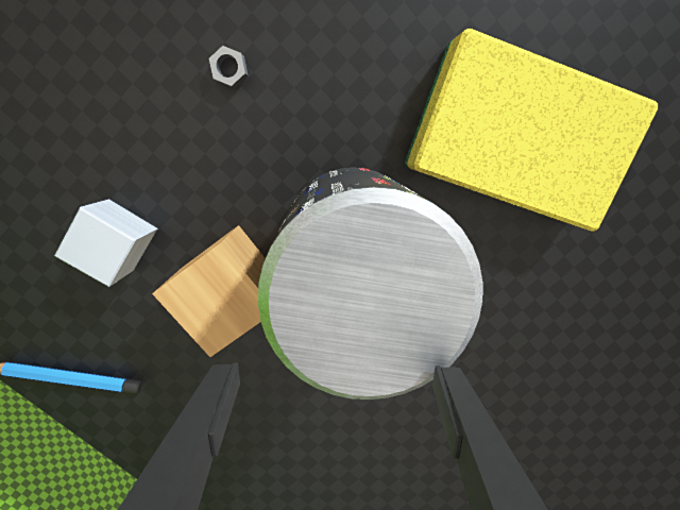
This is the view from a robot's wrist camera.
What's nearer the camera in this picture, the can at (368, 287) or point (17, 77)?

can at (368, 287)

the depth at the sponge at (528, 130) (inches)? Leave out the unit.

7.9

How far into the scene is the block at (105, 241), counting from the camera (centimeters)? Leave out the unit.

20.7

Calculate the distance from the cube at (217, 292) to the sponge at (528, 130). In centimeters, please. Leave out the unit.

16.9

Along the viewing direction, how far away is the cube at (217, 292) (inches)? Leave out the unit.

8.0

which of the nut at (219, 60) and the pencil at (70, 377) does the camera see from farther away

pencil

